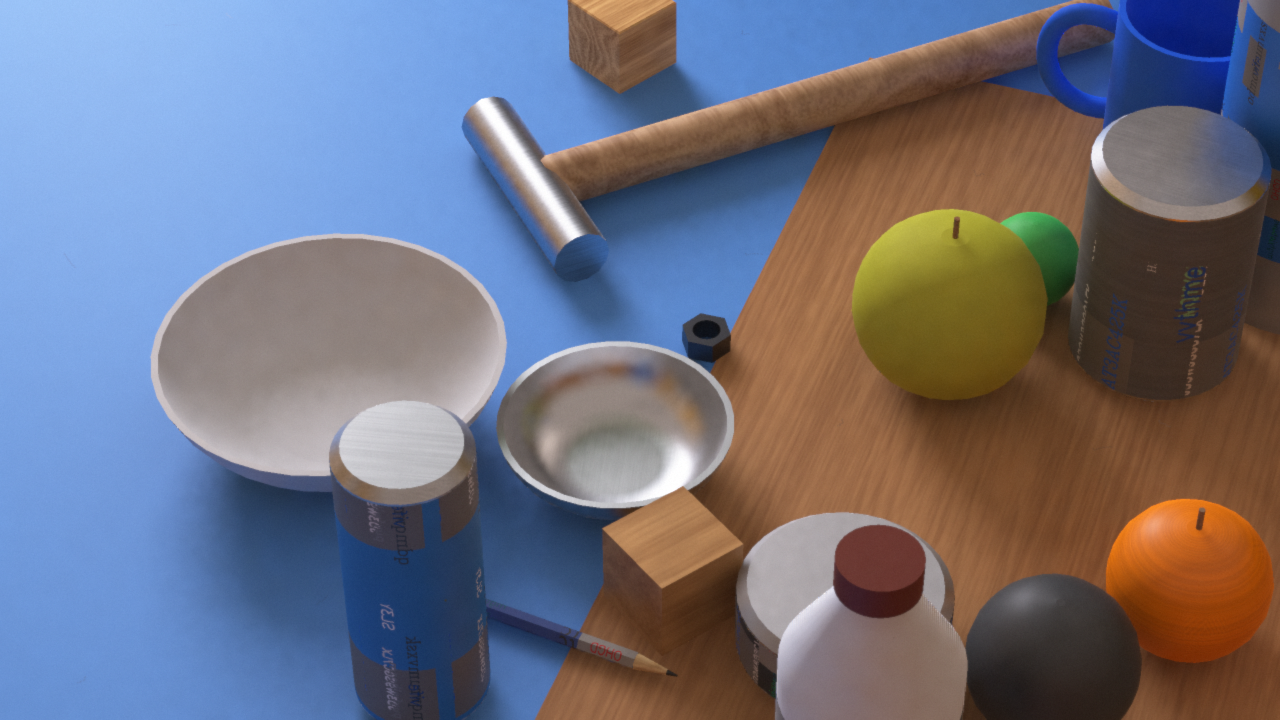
Q: How far from the hammer @ (732,129) is the can @ (1167,252)?
a) 0.8 feet b) 1.4 feet
A: a) 0.8 feet
Q: How far from the bowl @ (614,427) is the surface at (1086,119)?
a) 0.2 feet b) 0.1 feet c) 1.0 feet d) 0.5 feet
A: c) 1.0 feet
Q: How far from the surface at (634,192) is the surface at (380,89)?
a) 2.2 feet b) 1.0 feet c) 0.5 feet d) 0.2 feet
A: c) 0.5 feet
